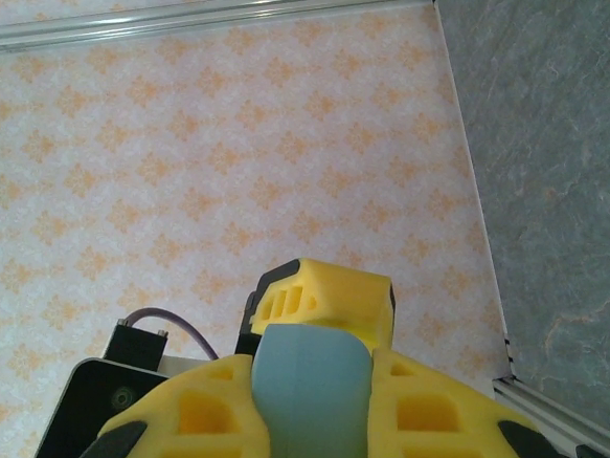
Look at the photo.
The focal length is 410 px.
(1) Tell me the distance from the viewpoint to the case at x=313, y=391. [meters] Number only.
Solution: 0.079
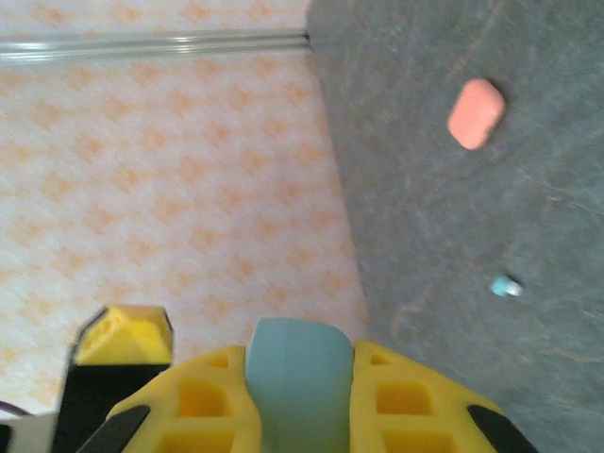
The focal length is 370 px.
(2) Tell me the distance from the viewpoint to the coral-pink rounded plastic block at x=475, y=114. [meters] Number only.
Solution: 0.332
